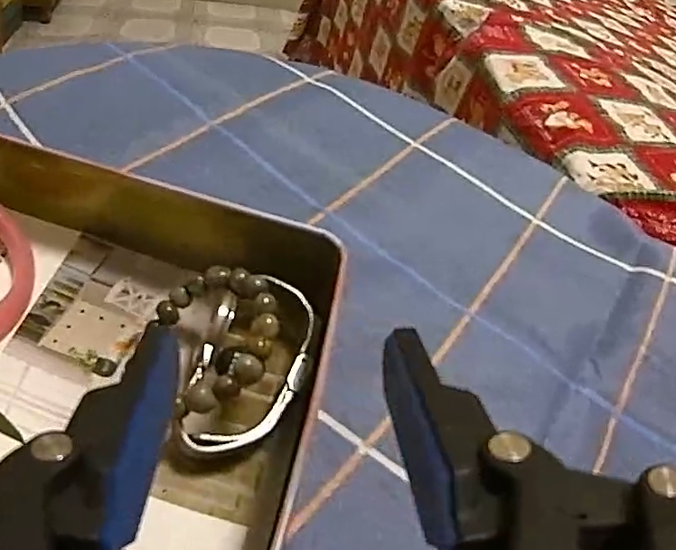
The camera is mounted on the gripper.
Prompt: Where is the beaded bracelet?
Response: The beaded bracelet is inside the metal tin.

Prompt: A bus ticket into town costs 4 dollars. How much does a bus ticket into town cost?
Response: 4 dollars

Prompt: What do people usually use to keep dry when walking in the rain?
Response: An umbrella or raincoat

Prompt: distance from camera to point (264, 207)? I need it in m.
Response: about 0.277 m

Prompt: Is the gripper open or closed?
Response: It is open.

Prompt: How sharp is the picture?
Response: The picture is a little soft and grainy, but the main objects can still be made out.

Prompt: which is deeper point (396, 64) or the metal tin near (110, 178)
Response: point (396, 64)

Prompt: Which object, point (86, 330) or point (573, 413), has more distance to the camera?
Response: point (573, 413)

